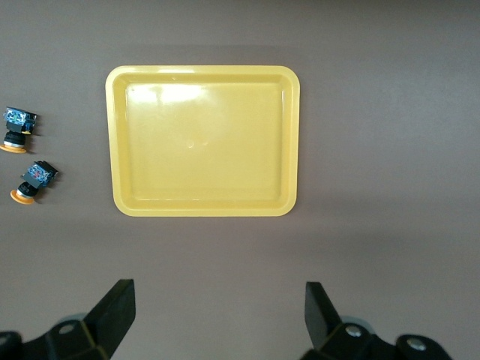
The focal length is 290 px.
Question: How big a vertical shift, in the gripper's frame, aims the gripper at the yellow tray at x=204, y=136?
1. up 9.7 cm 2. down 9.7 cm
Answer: 1.

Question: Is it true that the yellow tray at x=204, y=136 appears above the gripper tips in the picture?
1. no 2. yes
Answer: 2.

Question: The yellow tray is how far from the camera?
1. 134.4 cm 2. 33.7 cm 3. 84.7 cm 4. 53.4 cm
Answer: 4.

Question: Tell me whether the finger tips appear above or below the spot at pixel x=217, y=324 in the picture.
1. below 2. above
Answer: 2.

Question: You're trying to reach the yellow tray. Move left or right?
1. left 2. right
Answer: 1.

